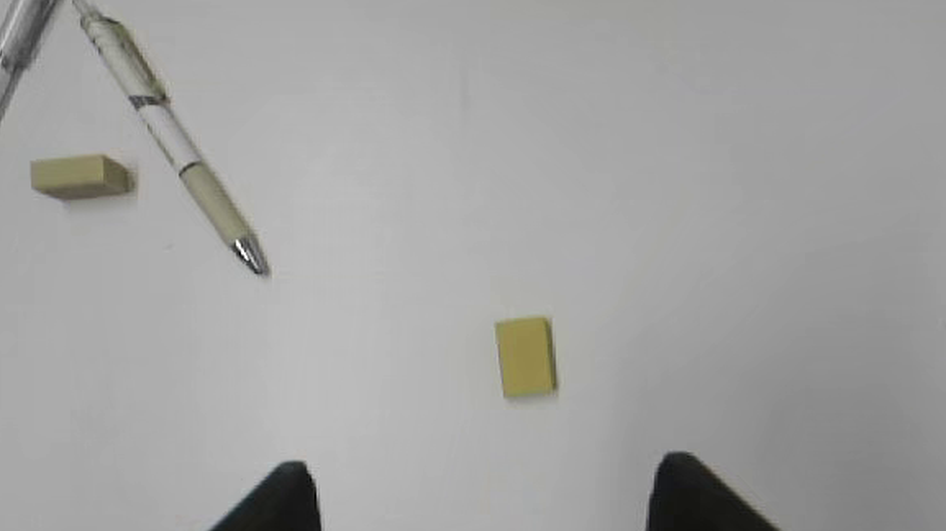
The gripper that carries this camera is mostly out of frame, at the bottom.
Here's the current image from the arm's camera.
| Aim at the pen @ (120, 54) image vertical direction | up |
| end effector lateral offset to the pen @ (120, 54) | left: 0.152 meters |
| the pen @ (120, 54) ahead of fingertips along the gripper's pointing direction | 0.277 meters |
